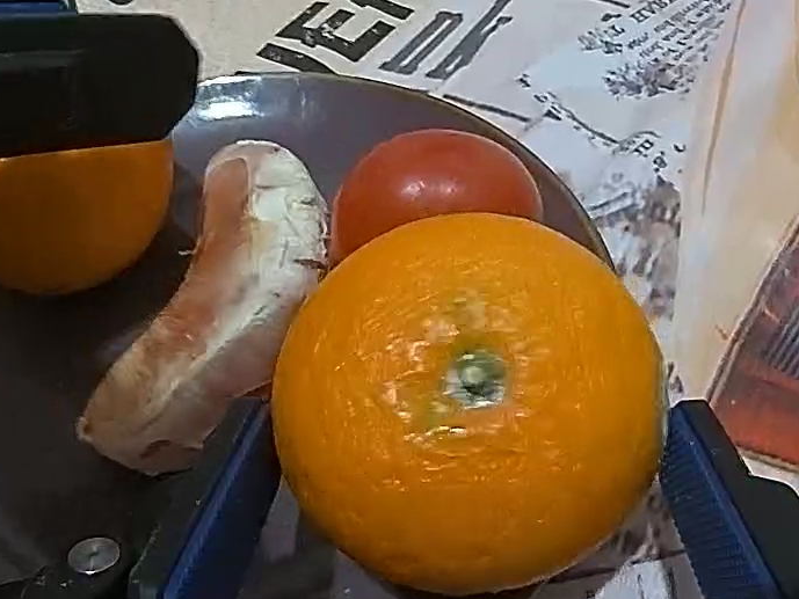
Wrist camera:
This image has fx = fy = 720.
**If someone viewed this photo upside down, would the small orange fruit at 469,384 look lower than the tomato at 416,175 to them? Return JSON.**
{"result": "no"}

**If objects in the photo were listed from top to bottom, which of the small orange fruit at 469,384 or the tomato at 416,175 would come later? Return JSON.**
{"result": "the small orange fruit"}

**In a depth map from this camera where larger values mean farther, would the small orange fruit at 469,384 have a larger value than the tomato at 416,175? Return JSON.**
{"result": "no"}

